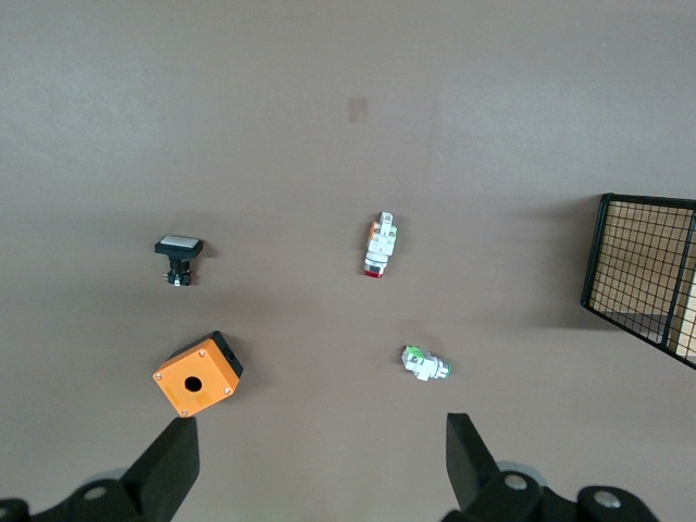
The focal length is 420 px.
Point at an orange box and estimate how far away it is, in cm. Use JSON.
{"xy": [201, 374], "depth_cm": 52.1}
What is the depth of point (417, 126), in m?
0.52
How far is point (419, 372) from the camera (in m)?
0.56
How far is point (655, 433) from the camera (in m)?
0.63
